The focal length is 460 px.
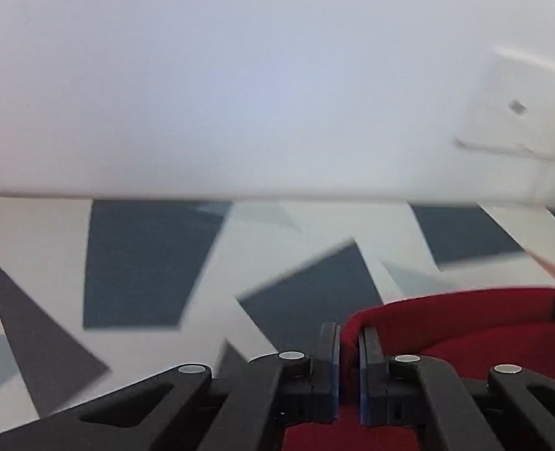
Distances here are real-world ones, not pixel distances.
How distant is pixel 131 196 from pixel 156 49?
0.119m

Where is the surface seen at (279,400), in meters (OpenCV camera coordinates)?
(0.000, 0.035, 0.089)

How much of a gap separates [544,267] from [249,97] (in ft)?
0.944

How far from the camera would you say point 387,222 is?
1.202 ft

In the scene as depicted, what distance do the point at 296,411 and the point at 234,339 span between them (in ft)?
0.574

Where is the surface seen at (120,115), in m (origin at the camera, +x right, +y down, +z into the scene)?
(-0.110, -0.075, 0.302)

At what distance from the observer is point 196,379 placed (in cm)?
9.2

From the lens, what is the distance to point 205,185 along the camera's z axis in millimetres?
352

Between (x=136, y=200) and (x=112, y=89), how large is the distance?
8.8cm

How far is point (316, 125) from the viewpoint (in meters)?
0.332

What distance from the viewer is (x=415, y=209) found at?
385 millimetres

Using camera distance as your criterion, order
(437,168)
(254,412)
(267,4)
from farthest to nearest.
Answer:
(437,168) > (267,4) > (254,412)

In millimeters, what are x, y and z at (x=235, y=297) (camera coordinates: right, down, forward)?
(-27, 45, 290)

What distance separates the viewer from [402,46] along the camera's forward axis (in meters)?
0.299

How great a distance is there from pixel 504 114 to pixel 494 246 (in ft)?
0.377

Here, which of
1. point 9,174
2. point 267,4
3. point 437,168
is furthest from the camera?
point 437,168

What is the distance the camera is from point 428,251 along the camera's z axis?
1.150 feet

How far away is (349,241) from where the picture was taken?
0.344m

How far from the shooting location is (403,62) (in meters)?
0.306

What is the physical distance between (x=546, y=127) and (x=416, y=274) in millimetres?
189

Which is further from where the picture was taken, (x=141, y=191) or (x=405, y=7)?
(x=141, y=191)

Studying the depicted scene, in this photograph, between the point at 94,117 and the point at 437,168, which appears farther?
the point at 437,168

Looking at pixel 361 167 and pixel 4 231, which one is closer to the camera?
pixel 4 231
